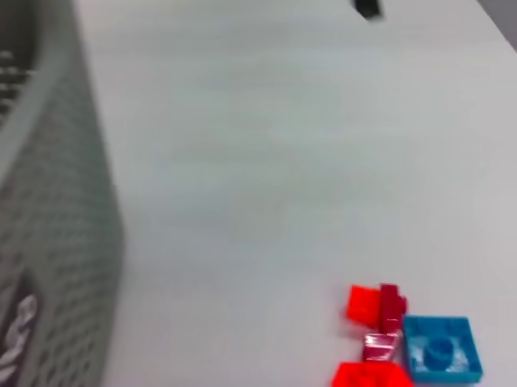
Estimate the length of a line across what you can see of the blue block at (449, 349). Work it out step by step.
Physical size ≈ 3.3 cm
Edge pixels: (406, 349), (475, 349)
Size in the image = 475 − 406 = 69 px
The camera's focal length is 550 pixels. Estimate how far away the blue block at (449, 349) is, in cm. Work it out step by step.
Depth = focal length × physical size / size in the image = 550 × 3.3 / 69 = 26.3 cm
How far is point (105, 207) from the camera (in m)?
0.262
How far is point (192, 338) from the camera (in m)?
0.297
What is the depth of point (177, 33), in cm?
63.2
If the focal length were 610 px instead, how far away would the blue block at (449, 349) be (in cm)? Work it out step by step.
Depth = focal length × physical size / size in the image = 610 × 3.3 / 69 = 29.2 cm
